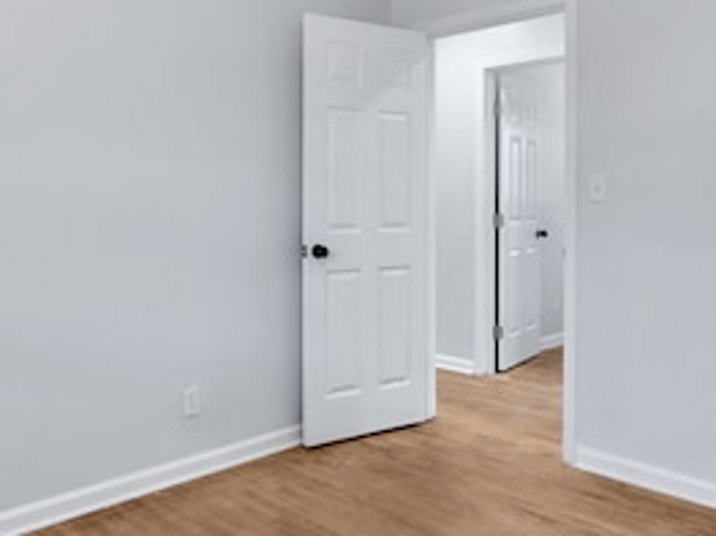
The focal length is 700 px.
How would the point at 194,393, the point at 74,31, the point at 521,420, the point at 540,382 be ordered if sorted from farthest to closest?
1. the point at 540,382
2. the point at 521,420
3. the point at 194,393
4. the point at 74,31

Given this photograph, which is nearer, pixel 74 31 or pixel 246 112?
pixel 74 31

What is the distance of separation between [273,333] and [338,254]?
20.0 inches

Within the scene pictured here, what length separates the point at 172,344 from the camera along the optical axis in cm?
301

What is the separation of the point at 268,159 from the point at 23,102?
4.07 ft

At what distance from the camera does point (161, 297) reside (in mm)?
2949

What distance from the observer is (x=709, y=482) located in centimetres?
316

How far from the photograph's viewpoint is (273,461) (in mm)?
3380

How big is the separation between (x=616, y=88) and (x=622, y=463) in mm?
1662

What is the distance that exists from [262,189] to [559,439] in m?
1.99

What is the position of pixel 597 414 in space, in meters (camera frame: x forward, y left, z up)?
(3.43, -1.05, -0.65)

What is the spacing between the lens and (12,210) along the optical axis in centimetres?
242

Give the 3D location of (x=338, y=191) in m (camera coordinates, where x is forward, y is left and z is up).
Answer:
(3.50, 0.12, 0.39)

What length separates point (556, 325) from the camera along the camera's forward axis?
608cm

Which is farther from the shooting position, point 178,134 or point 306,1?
point 306,1

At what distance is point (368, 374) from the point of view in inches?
147

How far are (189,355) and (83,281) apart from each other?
0.63 metres

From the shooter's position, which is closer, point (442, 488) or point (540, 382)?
point (442, 488)

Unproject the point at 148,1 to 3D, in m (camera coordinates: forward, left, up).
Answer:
(2.78, 0.89, 1.13)

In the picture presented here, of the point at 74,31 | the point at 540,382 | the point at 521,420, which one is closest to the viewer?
the point at 74,31

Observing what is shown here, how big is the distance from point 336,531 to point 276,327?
1063 mm

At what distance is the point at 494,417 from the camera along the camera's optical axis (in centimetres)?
417

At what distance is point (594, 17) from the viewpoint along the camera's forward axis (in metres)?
3.27
